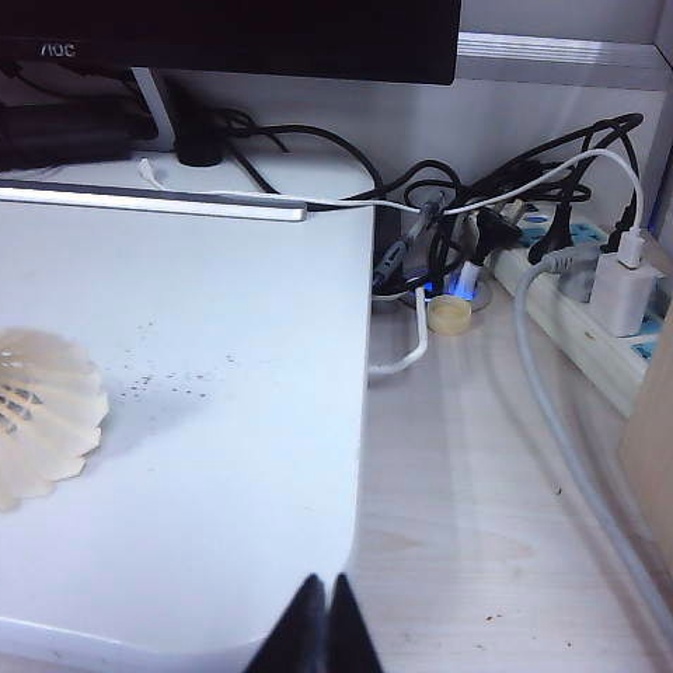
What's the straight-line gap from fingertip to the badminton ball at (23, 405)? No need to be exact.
~19 centimetres
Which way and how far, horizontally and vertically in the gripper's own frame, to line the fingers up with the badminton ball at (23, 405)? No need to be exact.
left 13 centimetres / down 6 centimetres
